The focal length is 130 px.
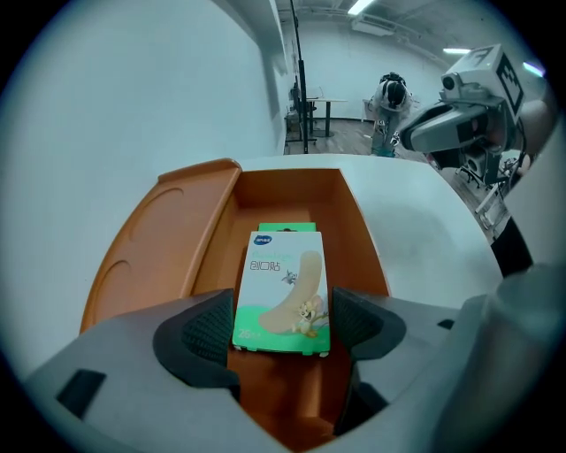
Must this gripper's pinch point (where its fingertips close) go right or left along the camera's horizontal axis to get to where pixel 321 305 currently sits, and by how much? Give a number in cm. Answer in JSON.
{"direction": "right", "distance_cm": 2.6}

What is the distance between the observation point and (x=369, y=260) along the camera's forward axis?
0.102m

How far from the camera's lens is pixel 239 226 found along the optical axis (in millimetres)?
179

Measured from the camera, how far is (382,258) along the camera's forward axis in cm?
14.3

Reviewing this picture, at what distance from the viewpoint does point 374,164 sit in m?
0.273

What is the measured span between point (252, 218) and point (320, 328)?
155 mm

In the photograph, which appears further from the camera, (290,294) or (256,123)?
(256,123)

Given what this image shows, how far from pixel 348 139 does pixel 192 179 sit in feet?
11.098

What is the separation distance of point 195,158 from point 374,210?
371 millimetres

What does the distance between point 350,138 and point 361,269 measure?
346.3 centimetres

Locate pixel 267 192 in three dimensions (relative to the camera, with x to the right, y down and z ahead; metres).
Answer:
(-0.023, -0.049, 0.185)

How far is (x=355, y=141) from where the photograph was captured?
2413mm

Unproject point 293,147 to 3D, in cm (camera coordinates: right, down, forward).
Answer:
(20.1, -163.8, 250.5)

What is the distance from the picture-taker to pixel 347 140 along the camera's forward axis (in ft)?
8.065

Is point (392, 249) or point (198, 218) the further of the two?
point (392, 249)

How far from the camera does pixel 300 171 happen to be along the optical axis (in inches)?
6.45

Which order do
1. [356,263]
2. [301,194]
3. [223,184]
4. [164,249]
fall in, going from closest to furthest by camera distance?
[164,249] < [356,263] < [223,184] < [301,194]

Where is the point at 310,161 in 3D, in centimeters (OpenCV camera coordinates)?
(6.4, -15.2, 28.9)

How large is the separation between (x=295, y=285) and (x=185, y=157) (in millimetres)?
307

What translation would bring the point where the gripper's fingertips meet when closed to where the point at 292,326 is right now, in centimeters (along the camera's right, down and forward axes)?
(-0.1, 2.1, -2.3)

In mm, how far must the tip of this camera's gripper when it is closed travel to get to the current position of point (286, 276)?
12

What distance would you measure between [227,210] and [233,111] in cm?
49.8

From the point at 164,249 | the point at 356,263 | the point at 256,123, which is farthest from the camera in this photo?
the point at 256,123

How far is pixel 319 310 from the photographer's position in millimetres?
105

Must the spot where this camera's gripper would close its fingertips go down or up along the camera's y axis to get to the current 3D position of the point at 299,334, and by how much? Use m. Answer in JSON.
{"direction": "down", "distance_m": 0.027}

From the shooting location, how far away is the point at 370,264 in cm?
9.9

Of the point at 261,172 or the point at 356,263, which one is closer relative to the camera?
the point at 356,263
